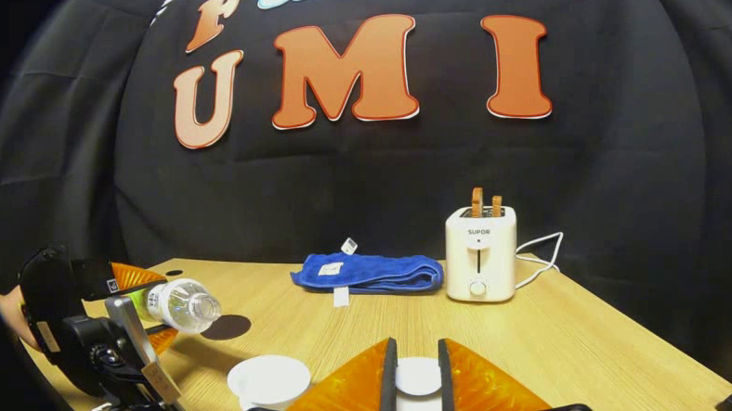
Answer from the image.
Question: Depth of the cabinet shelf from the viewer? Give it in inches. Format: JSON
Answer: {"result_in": null}

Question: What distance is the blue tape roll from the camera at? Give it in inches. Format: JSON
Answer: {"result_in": null}

Question: From where the camera sits, does point (x=533, y=302) lie nearer than point (x=624, y=333)? Format: JSON
Answer: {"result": false}

Question: Give the pixel coordinates of a white toaster. Format: JSON
Answer: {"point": [478, 253]}

Question: Can the camera see the folded blue towel right now? Format: JSON
Answer: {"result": true}

Question: Can the camera see the wooden table right now? Format: JSON
Answer: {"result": true}

